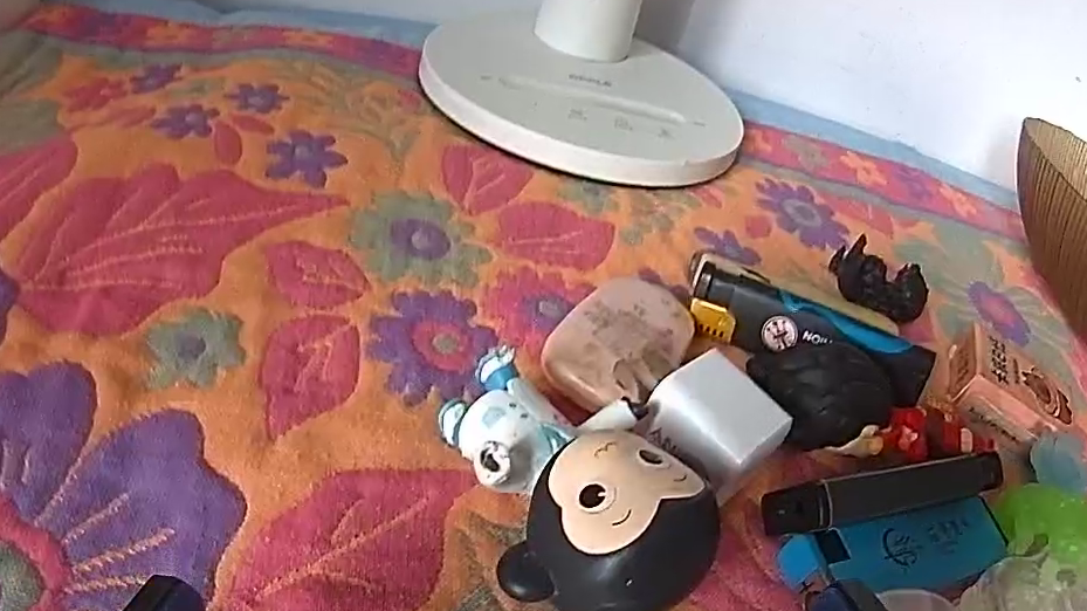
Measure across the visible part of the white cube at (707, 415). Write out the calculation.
Physical size ≈ 3.0 cm
Edges: (667, 376), (759, 465)
Size in the image = √((759 - 667)² + (465 - 376)²) = 128 px
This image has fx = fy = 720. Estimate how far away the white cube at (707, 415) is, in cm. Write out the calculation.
Depth = focal length × physical size / size in the image = 720 × 3.0 / 128 = 16.9 cm
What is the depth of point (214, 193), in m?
0.220
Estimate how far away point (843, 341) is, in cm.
20.3
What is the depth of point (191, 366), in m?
0.171
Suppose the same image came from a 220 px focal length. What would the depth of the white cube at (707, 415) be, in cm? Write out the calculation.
Depth = focal length × physical size / size in the image = 220 × 3.0 / 128 = 5.2 cm
